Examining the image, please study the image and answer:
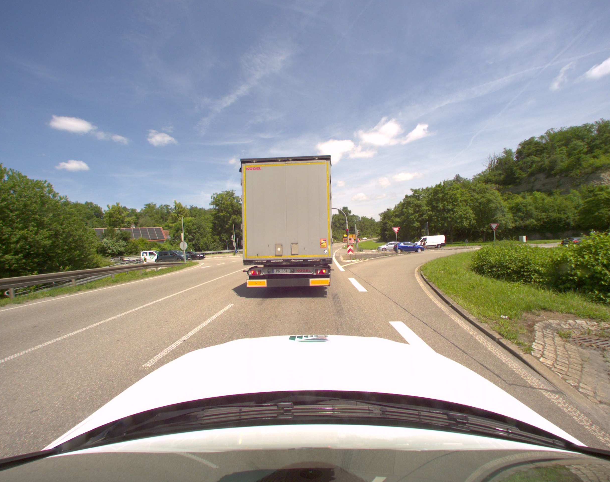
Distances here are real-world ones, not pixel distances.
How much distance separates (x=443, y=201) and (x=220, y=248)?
158 feet

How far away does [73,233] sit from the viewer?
54.0 ft

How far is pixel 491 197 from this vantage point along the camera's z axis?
44.9 m

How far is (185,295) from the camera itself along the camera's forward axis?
7.83 metres

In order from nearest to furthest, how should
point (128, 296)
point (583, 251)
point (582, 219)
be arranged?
1. point (583, 251)
2. point (128, 296)
3. point (582, 219)

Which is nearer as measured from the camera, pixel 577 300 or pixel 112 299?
pixel 577 300

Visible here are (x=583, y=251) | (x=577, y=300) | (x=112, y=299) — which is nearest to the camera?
(x=577, y=300)

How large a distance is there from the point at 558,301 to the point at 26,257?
25.6m

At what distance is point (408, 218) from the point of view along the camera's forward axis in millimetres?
50760

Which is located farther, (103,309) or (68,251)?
(68,251)

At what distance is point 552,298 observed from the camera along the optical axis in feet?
16.2

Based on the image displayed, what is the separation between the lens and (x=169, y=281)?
36.7ft

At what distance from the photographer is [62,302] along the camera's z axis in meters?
7.25

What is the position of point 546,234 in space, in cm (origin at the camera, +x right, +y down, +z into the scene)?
(5376, -133, 5374)

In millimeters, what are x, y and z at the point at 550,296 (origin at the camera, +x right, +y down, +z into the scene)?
(5272, 1184, 5170)

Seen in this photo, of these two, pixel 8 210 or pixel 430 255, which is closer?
pixel 8 210

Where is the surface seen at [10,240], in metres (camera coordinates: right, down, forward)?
(-16.83, -0.05, 13.82)

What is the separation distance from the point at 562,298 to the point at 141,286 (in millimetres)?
13093

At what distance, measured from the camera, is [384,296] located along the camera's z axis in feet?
22.2

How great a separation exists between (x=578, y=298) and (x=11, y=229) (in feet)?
81.4

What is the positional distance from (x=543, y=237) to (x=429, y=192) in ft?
88.8

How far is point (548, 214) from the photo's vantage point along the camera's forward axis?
175ft

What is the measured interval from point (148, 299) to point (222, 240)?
50392mm
